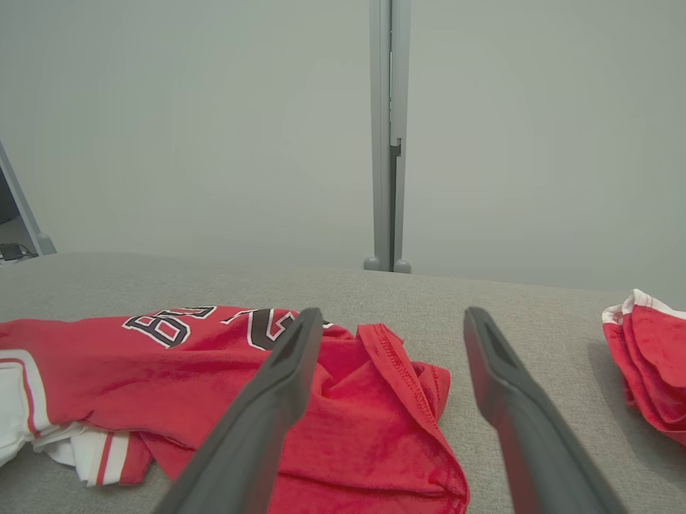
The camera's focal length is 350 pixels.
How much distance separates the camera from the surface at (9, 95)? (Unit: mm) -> approx. 944 mm
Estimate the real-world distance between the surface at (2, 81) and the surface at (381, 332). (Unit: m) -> approx. 1.187 m
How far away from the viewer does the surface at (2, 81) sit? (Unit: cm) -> approx. 93.1 cm
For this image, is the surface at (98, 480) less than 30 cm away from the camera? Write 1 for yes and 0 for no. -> 1
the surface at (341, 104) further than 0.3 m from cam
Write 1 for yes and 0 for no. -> 1
